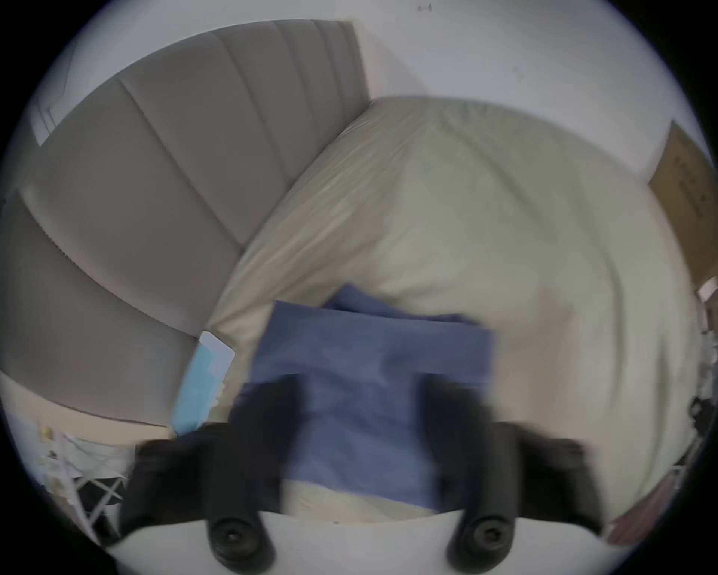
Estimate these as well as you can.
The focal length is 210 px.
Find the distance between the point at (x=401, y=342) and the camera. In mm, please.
165 mm.

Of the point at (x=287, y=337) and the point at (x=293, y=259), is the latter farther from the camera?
Yes.

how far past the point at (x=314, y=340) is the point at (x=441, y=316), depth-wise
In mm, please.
36 mm.

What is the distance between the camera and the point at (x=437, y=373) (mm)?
153 mm.

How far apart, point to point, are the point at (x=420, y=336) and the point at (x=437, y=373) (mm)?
33 mm.

